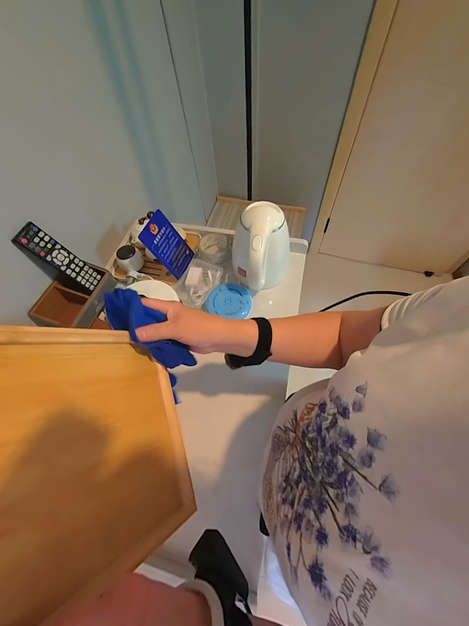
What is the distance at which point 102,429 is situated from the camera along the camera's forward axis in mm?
252

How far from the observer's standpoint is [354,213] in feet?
4.385

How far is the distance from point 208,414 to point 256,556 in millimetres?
226

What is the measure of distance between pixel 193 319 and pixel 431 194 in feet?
4.298

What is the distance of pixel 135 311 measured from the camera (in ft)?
1.031

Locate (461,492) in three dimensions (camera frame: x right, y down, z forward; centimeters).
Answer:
(12.3, 9.7, 13.5)

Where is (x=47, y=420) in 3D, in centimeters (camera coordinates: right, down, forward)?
(-16.2, 9.3, 21.7)

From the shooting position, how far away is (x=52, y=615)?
0.171 metres

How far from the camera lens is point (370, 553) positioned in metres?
0.155

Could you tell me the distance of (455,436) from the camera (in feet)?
0.498

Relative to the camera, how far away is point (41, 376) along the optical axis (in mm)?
225

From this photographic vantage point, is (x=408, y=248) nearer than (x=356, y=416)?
No

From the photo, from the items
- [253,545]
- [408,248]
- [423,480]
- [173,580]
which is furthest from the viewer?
[408,248]

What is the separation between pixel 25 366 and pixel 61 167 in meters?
0.707

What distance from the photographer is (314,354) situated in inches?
14.62

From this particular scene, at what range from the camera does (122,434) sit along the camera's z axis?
0.875 feet

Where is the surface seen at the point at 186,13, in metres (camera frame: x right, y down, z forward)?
(-0.168, -1.042, 0.870)

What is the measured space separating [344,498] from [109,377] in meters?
0.248

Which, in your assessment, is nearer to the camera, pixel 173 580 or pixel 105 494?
pixel 105 494

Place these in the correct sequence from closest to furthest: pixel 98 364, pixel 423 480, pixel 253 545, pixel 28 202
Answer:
1. pixel 423 480
2. pixel 98 364
3. pixel 253 545
4. pixel 28 202

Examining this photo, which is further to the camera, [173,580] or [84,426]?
[173,580]

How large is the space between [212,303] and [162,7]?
34.50 inches

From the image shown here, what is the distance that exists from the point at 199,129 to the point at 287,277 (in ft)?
2.553
